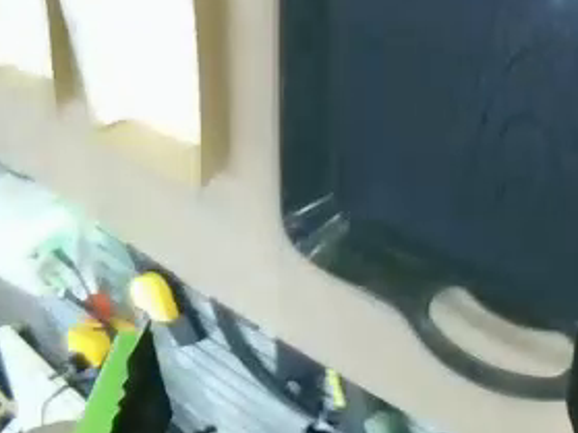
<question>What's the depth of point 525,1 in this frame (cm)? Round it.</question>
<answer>Roughly 31 centimeters</answer>
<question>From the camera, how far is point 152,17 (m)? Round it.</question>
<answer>Roughly 0.49 meters</answer>
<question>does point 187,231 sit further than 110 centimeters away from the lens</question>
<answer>No</answer>
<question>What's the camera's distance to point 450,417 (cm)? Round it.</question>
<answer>Roughly 46 centimeters</answer>
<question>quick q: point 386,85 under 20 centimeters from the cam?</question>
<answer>No</answer>
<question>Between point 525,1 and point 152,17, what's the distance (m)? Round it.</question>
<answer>Roughly 0.27 meters</answer>
